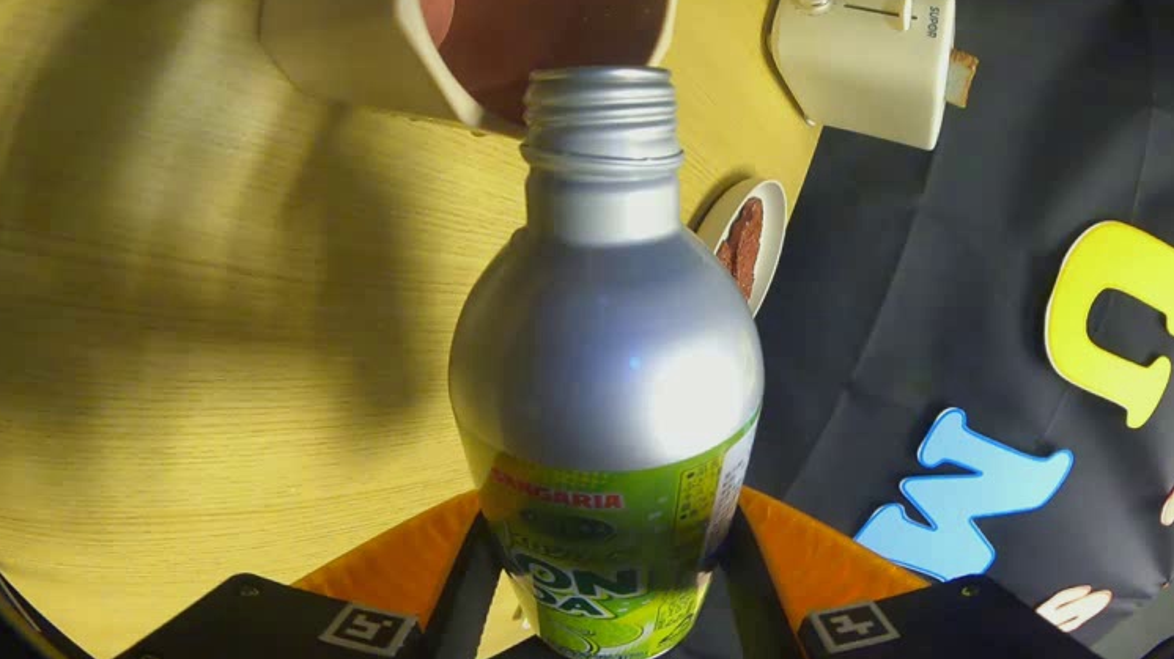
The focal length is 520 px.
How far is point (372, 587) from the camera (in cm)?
8.3
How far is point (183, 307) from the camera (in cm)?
15.0
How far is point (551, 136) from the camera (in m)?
0.082
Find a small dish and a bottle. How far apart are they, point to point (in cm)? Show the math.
Small dish: at (712, 219), depth ≈ 43.6 cm
Bottle: at (608, 365), depth ≈ 8.1 cm
Offset in the image plane ≈ 11.8 cm
Depth offset = 43.6 - 8.1 = 35.5 cm
Distance = sqrt(offset in the image plane^2 + depth offset^2) = sqrt(11.8^2 + 35.5^2) = 37.4 cm
